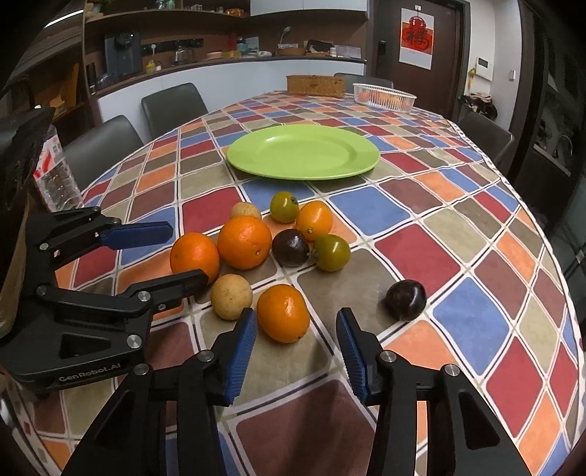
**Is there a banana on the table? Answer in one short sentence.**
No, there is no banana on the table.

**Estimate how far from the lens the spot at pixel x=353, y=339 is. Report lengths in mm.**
87

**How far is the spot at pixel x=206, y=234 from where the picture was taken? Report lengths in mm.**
201

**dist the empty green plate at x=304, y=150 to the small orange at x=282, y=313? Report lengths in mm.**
274

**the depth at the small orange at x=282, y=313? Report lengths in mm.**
120

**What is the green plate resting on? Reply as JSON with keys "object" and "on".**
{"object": "green plate", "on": "table"}

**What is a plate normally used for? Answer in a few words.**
Serving or holding food

